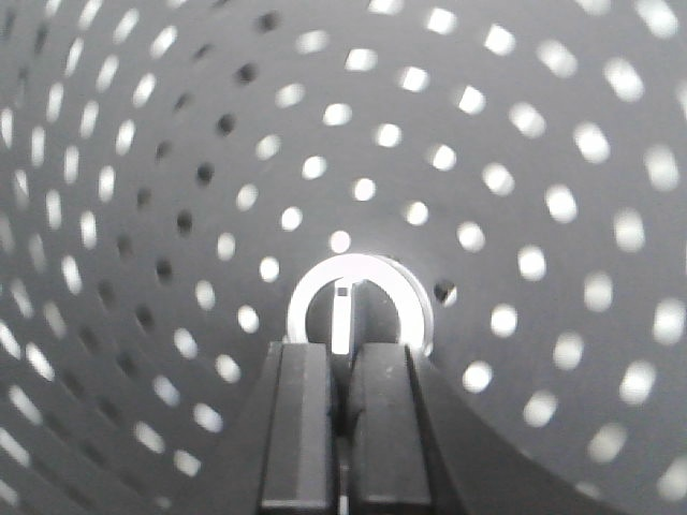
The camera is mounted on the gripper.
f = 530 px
* **farther target (the spot at (324,479), the spot at (415,324)):** spot at (415,324)
* **the black pegboard at (515,141) observed depth (cm):** 13.5
* **camera proximity the spot at (188,343) vs the knob at (360,309):** knob at (360,309)
* **range to the spot at (373,310) (cm):** 13.2
* **depth reading for the spot at (172,363) (cm):** 15.5
* **the black pegboard at (515,141) to the knob at (360,309) dist (cm):** 5.8
